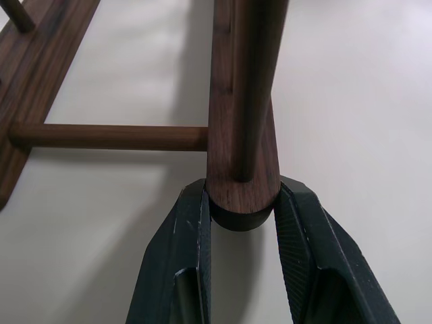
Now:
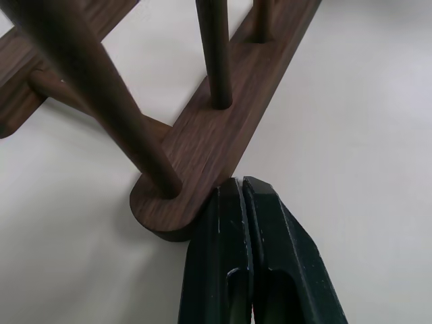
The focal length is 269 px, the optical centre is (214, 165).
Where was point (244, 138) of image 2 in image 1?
moved
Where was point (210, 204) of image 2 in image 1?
on the gripper
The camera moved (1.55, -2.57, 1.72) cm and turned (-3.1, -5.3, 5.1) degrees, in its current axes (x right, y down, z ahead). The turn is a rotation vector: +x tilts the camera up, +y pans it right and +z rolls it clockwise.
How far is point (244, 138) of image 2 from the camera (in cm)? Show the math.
Same point in image 1: it moved, so can't triangulate
Depth ≈ 10.4 cm
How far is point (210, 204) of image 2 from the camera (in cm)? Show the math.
Same point in image 1: it moves with the camera, so can't triangulate
Depth ≈ 7.7 cm
